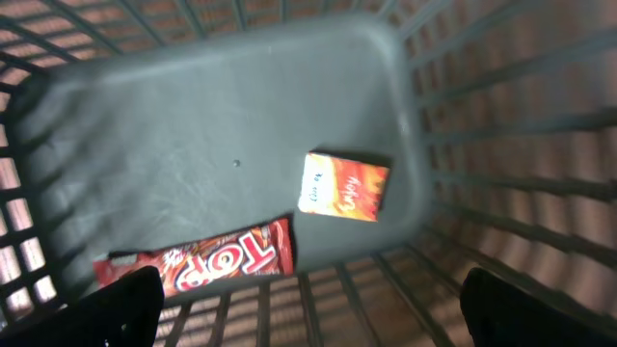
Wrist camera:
Prompt: What's the z-distance of the basket at column 511, row 72 from the camera? Round it.
Response: about 8 inches

Prompt: Before I pick it up, is the orange box at column 343, row 182 wider than 3 inches? (yes/no)
Response: no

Prompt: how big is the orange box at column 343, row 182 lengthwise
Round it.
Response: about 3 inches

